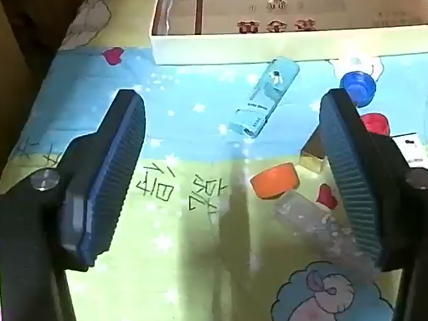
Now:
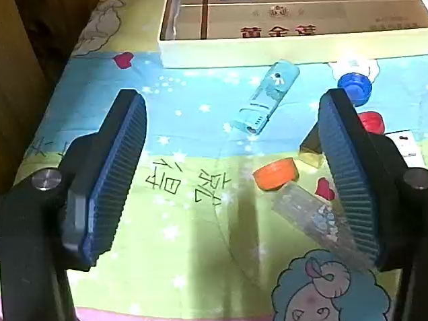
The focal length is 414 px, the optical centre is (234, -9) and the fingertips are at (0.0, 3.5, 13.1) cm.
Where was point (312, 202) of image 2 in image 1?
[314, 212]
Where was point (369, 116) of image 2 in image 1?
[372, 117]
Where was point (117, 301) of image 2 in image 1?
[107, 317]
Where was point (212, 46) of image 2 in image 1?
[207, 41]
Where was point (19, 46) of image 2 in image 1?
[1, 41]
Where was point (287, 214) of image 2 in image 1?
[288, 224]
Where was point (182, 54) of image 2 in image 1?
[175, 50]
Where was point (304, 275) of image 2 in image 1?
[305, 289]
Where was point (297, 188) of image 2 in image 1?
[298, 196]
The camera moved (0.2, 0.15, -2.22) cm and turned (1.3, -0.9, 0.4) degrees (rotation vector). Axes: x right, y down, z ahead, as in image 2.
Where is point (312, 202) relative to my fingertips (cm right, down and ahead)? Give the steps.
In image 1: (314, 212)
Lens distortion: too large to triangulate
Depth ≈ 24.0 cm
Right of the camera ≈ 5.1 cm
Down from the camera ≈ 13.7 cm
From the fingertips = (right, down, depth) - fingertips = (5.1, 13.7, 24.0) - (0.0, 3.5, 13.1) = (5.1, 10.2, 10.9) cm
Between the fingers? no
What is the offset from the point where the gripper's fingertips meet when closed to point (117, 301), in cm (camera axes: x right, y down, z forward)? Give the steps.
In image 1: (107, 317)
Lens distortion: too large to triangulate
Depth ≈ 19.3 cm
Right of the camera ≈ -7.1 cm
Down from the camera ≈ 19.0 cm
From the fingertips = (right, down, depth) - fingertips = (-7.1, 19.0, 19.3) - (0.0, 3.5, 13.1) = (-7.1, 15.5, 6.2) cm
Between the fingers? no
